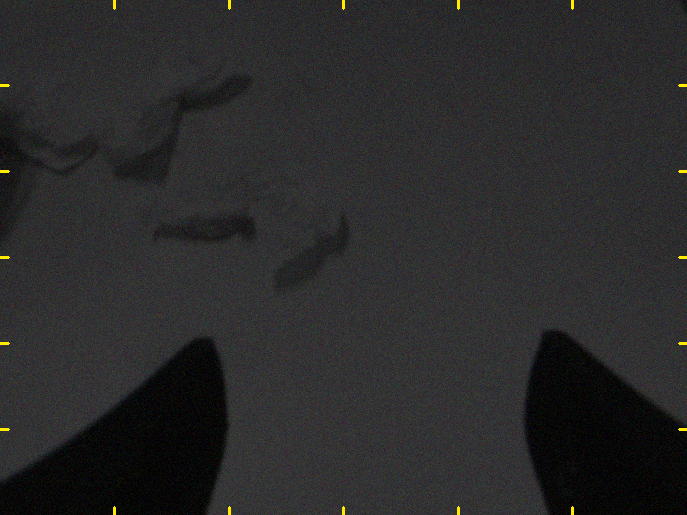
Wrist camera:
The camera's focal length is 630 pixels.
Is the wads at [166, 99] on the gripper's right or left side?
Left.

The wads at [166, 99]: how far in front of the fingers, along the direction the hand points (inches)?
Approx. 14.2 in.

